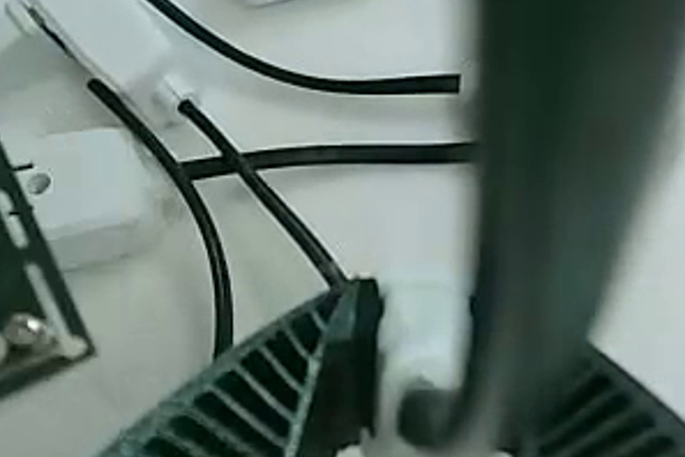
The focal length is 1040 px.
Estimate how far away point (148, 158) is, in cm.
26.7
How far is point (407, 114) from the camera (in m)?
0.268
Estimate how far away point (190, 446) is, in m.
0.096
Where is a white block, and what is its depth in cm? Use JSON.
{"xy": [86, 176], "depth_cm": 24.6}
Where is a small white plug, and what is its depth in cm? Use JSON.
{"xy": [409, 370], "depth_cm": 11.9}
